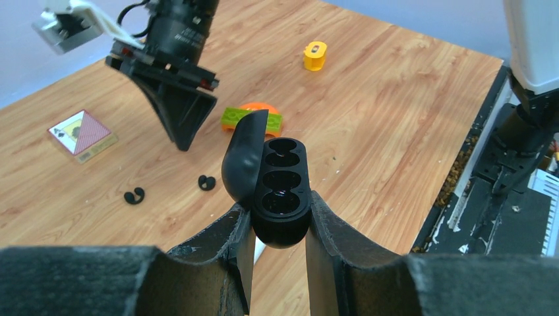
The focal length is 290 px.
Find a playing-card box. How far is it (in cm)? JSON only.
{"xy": [84, 136], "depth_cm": 45.1}
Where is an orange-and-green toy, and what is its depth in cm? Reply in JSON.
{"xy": [274, 122], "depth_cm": 45.6}
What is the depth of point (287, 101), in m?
0.534
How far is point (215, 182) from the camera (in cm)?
41.7
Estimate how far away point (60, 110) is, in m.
0.517
